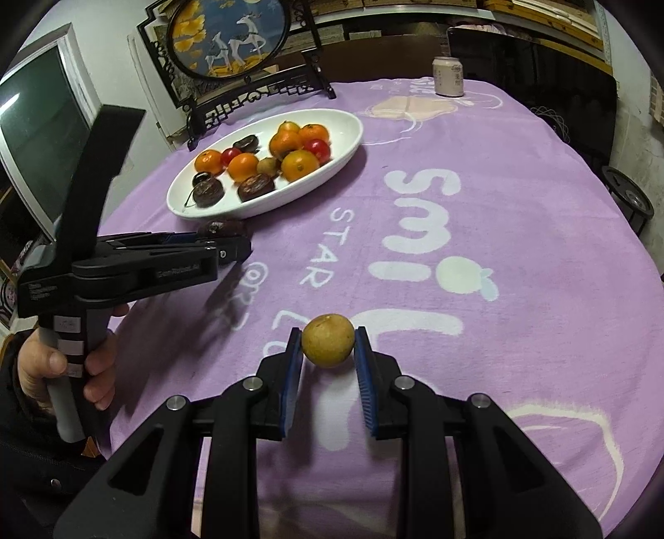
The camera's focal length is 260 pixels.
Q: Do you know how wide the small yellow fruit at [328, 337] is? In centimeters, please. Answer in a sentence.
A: Measured across, the small yellow fruit at [328, 337] comes to 2.3 centimetres.
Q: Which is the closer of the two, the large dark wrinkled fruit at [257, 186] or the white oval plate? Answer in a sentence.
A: Out of the large dark wrinkled fruit at [257, 186] and the white oval plate, closest to the camera is the large dark wrinkled fruit.
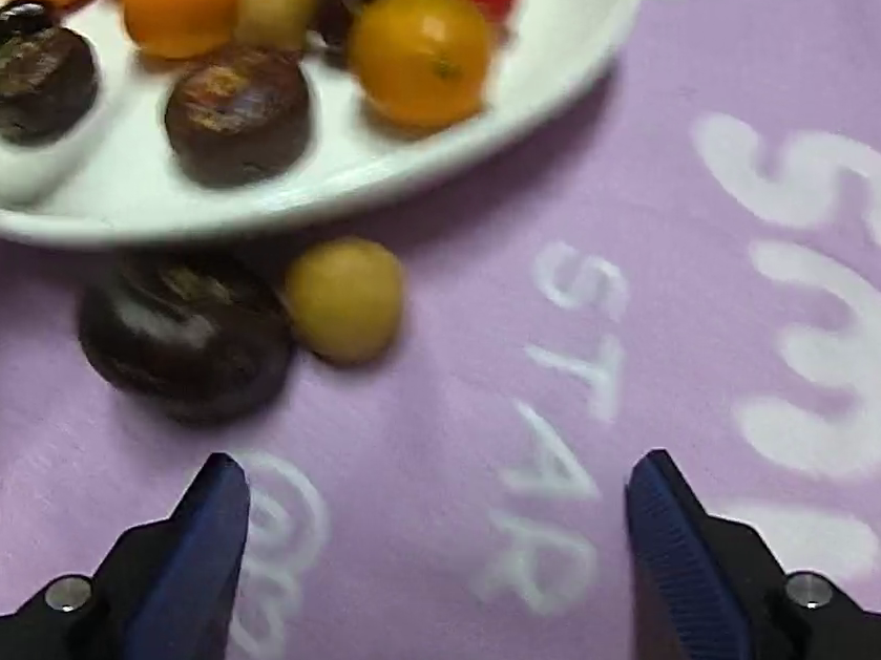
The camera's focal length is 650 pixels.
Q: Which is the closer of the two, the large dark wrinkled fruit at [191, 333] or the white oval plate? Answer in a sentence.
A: Out of the large dark wrinkled fruit at [191, 333] and the white oval plate, closest to the camera is the large dark wrinkled fruit.
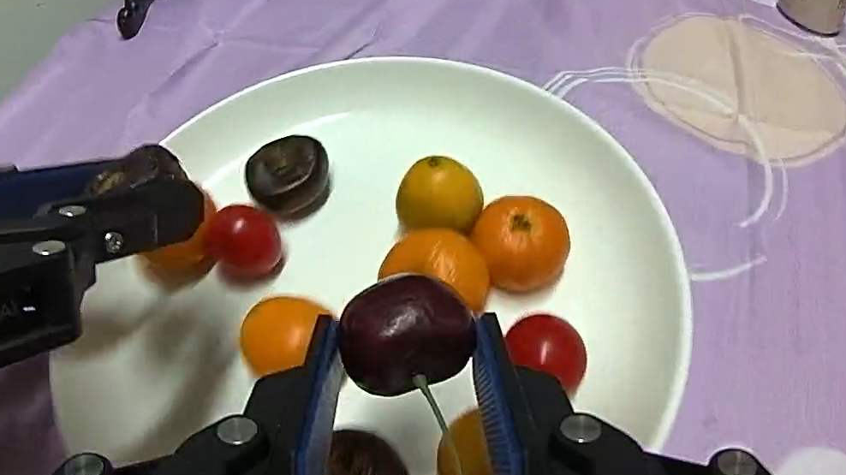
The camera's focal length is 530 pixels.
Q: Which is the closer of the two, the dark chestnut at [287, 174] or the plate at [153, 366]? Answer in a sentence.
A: Out of the dark chestnut at [287, 174] and the plate at [153, 366], closest to the camera is the plate.
